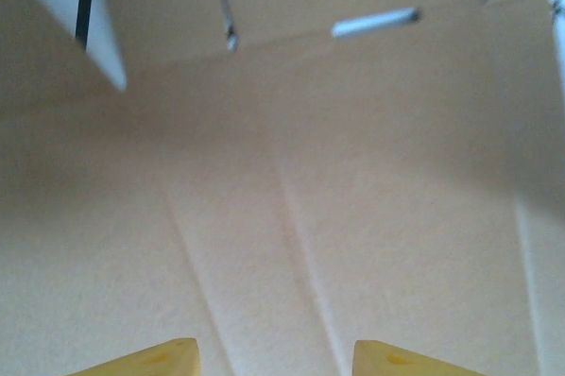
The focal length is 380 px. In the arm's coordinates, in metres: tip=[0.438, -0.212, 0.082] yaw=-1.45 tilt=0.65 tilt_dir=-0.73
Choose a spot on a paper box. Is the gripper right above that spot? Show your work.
Paper box: pixel (254, 210)
Spot straight below the gripper: (188, 294)
Offset right in the image ≈ 0.031 m
Offset up in the image ≈ 0.036 m
Image right, in the arm's axes = (cos(yaw), sin(yaw)) = (cos(-1.45), sin(-1.45)) = (0.121, -0.993)
Image up, in the arm's axes = (-sin(yaw), cos(yaw)) = (0.993, 0.121)
Move = offset right * image right + offset up * image up = 0.031 * (0.121, -0.993) + 0.036 * (0.993, 0.121) = (0.039, -0.026) m
New position = tip + move = (0.438, -0.212) + (0.039, -0.026) = (0.477, -0.238) m
Distance to move = sqrt(0.039^2 + (-0.026)^2) = 0.047 m
Lined up (within 0.02 m)? 0.047 >= 0.02, so no
